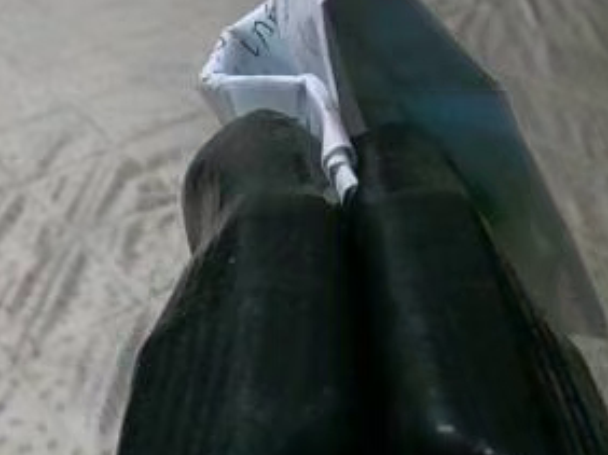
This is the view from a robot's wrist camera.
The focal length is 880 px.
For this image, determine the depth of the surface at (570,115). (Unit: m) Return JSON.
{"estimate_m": 0.816}
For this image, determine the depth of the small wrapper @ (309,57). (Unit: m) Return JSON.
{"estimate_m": 0.102}
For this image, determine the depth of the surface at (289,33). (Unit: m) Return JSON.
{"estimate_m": 0.105}
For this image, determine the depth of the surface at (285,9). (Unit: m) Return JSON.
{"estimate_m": 0.107}
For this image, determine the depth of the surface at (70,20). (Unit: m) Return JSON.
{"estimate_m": 0.977}
